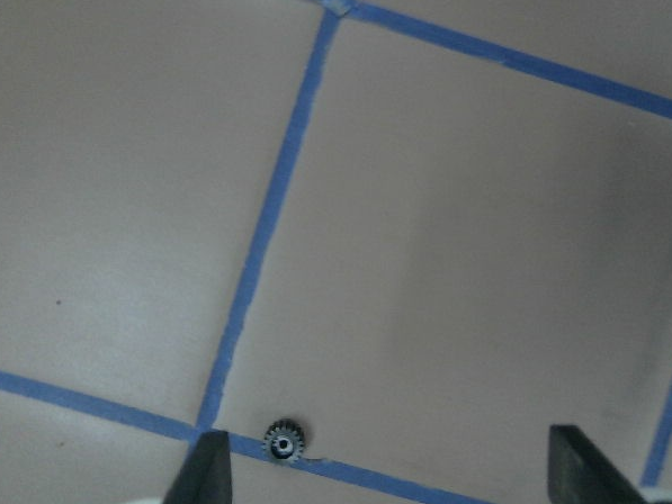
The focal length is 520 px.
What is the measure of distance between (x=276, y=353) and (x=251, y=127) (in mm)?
122

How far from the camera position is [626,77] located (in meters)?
0.280

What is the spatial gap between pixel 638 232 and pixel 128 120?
0.280 metres

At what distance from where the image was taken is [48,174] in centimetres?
27.9

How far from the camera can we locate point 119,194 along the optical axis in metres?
0.279

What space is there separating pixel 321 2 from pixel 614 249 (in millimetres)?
206

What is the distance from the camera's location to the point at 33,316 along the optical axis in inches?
11.07

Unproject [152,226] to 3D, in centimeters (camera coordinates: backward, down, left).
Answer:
(-28.0, -1.3, 9.7)

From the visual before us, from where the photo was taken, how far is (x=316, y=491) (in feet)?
0.938

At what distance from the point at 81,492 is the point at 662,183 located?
0.357 metres

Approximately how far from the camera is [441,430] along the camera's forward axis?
28.5 centimetres

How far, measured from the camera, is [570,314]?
0.929ft

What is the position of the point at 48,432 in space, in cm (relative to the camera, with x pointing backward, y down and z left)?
(-28.3, 9.7, 15.4)

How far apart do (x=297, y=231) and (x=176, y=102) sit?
93mm

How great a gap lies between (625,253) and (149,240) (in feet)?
0.843

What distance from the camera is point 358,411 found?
28.4 cm

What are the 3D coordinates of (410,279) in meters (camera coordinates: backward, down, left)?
(-0.282, 0.015, -0.040)

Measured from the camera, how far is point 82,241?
0.918ft
